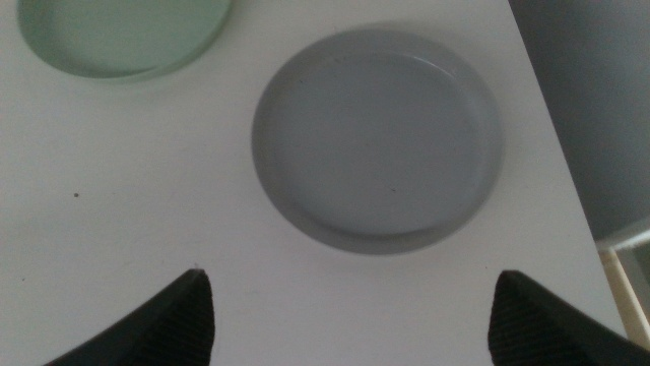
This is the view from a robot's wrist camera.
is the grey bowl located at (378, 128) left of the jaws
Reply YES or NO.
NO
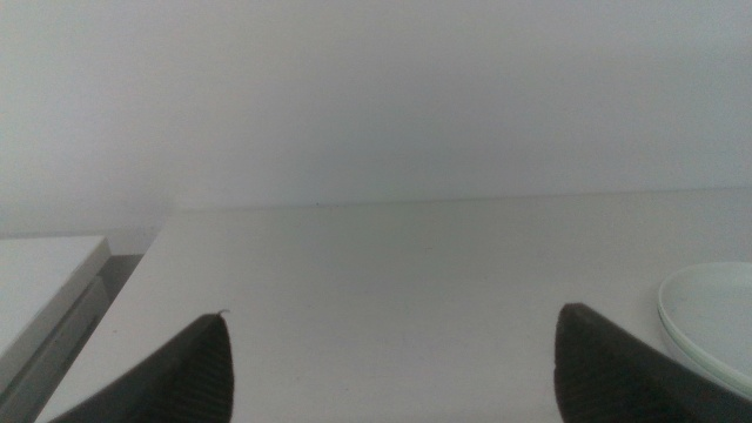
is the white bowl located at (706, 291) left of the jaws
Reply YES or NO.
NO
